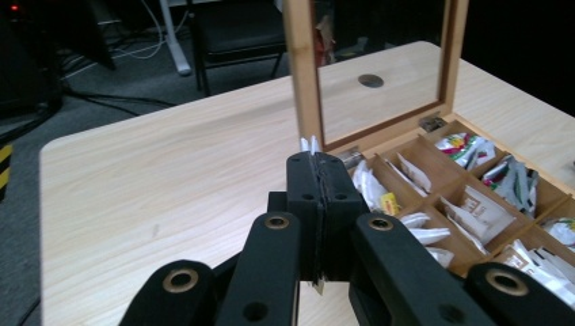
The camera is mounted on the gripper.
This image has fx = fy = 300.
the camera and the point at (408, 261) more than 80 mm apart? no
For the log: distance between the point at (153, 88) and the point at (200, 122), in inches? ~52.9 in
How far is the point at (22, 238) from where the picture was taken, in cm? ~100.5 cm
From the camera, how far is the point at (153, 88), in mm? ~1621 mm
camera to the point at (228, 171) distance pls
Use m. ~0.400 m
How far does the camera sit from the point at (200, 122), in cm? ~46.9 cm
